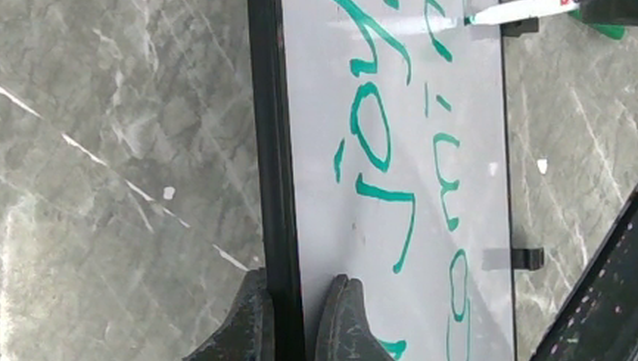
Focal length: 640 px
Looking at the point at (575, 220) and the point at (394, 308), the camera sits closer to the point at (394, 308).
Along the camera's viewing axis, the point at (596, 106) is 439 mm out.
The distance separating the point at (575, 220) and the point at (596, 106) is roughly 81 mm.
The point at (229, 217) appears at a camera distance of 358 mm.
The point at (548, 291) is at a depth of 424 mm.
